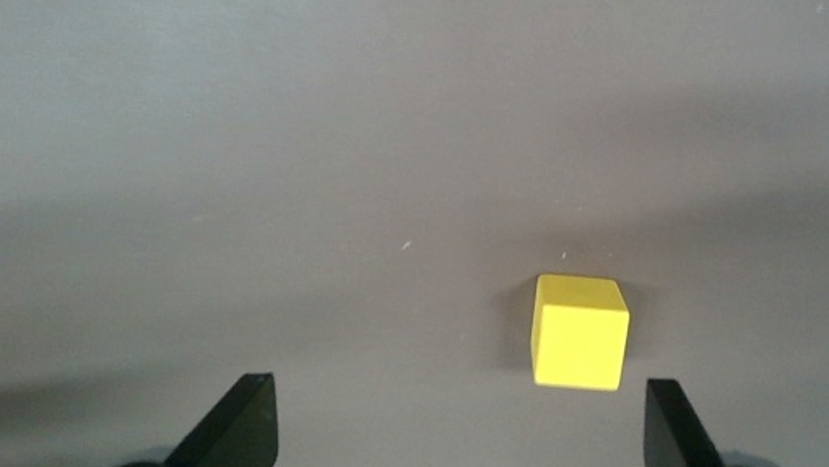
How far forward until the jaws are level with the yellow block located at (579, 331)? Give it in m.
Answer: 0.186
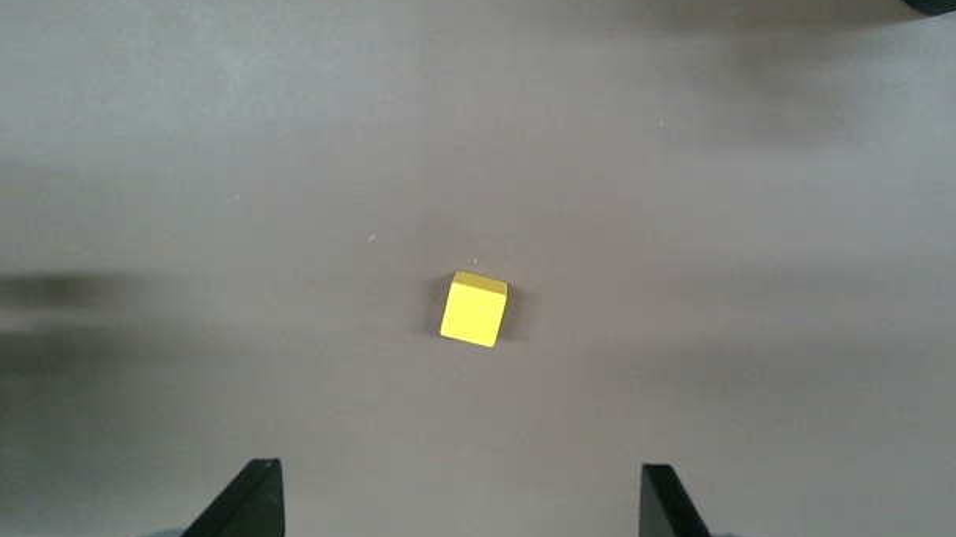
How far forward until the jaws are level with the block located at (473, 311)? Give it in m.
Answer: 0.372
